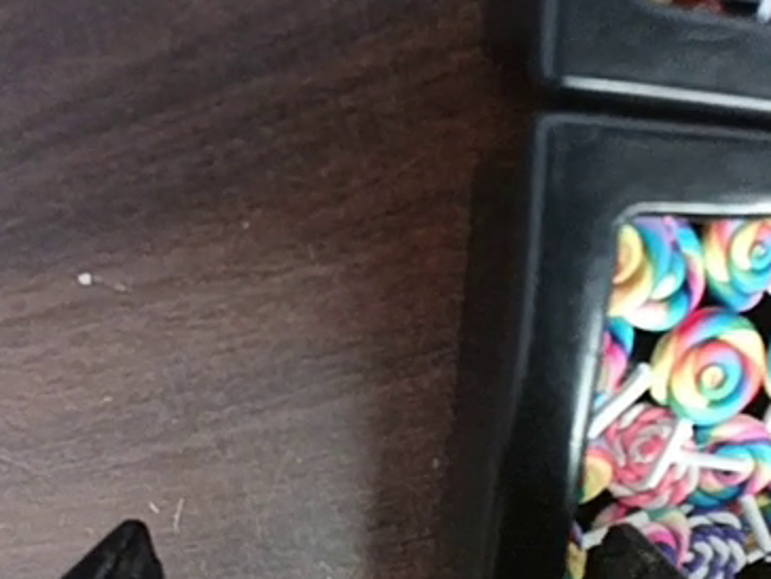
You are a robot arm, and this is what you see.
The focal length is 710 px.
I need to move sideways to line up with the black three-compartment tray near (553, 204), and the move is 1.7 cm to the right.
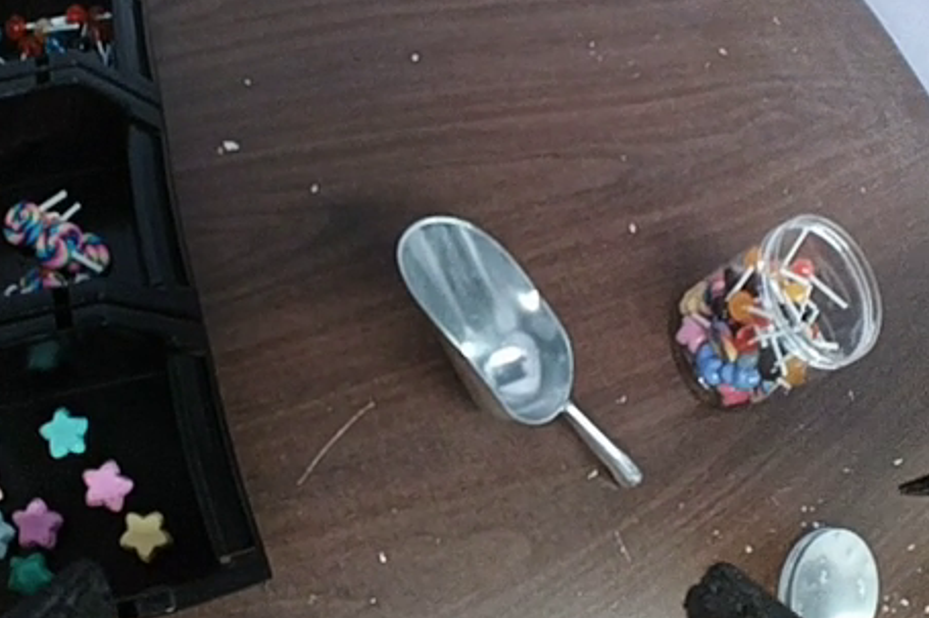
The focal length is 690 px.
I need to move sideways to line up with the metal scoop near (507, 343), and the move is 5.4 cm to the right.
